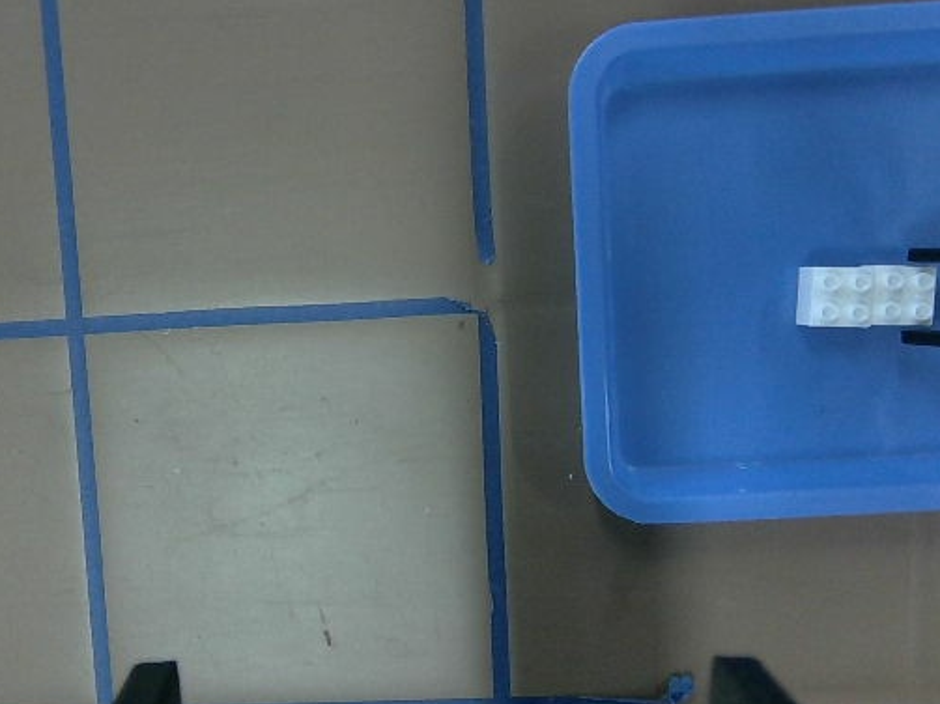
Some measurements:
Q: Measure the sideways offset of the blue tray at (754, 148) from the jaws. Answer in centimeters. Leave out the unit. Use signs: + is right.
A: +19.4
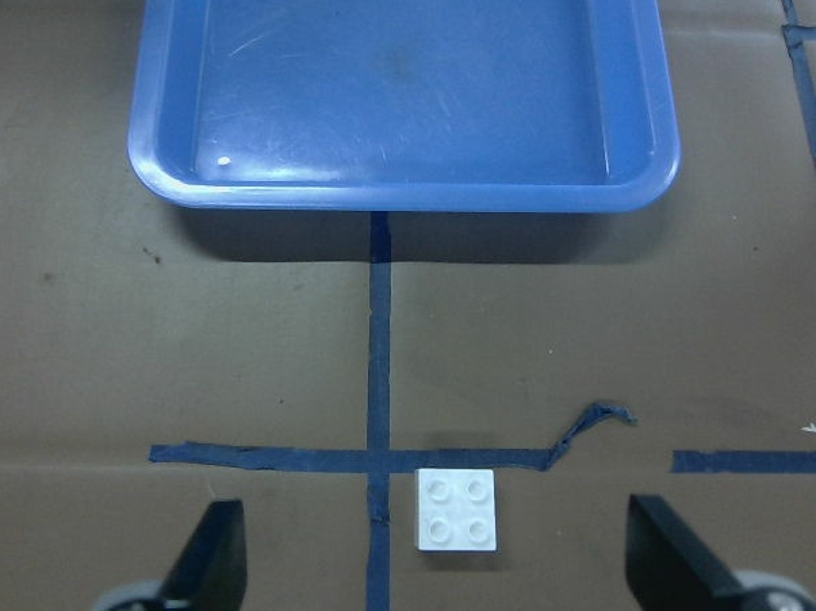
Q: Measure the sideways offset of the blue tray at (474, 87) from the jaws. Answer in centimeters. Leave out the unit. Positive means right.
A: +3.6
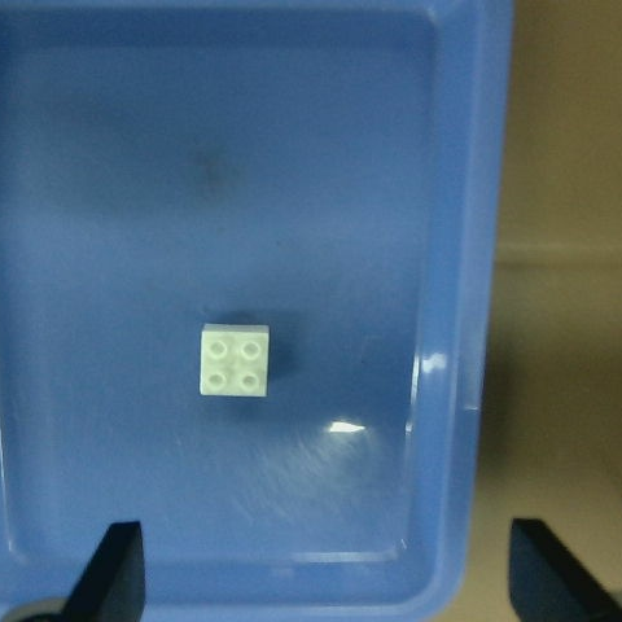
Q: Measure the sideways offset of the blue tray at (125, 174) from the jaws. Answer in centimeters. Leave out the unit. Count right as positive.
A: -8.9
